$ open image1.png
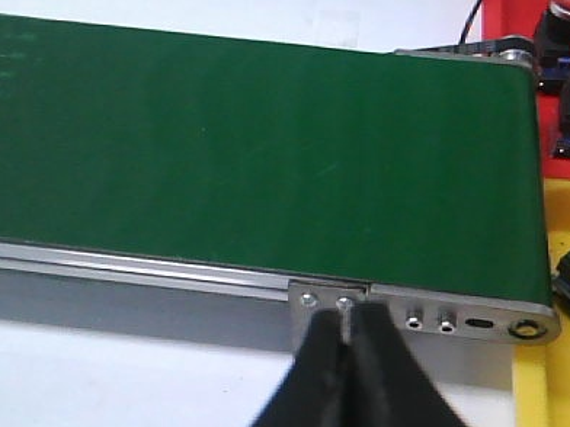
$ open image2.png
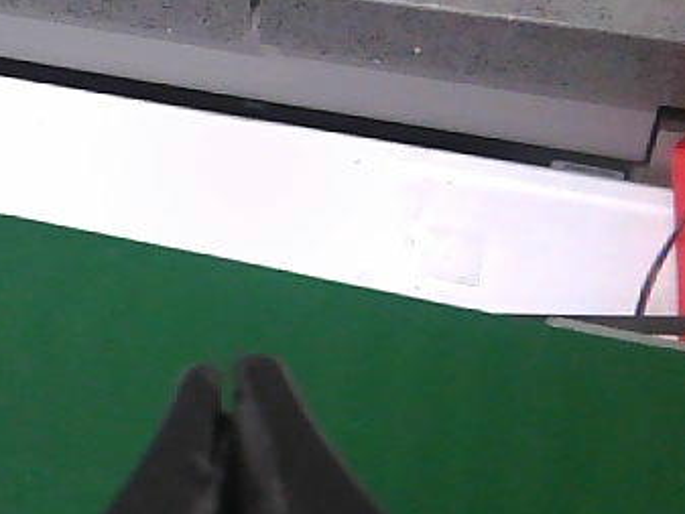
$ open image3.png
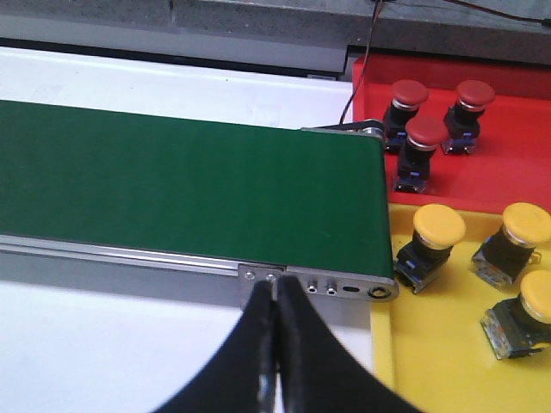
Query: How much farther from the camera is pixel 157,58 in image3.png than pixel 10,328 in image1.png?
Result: 21.9 centimeters.
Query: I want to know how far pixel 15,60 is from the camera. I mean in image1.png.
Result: 39.1 centimeters.
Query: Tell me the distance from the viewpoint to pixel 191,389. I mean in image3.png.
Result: 6.7 centimeters.
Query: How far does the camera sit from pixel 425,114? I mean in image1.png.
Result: 35.6 centimeters.
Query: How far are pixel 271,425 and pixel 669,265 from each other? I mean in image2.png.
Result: 46.5 centimeters.
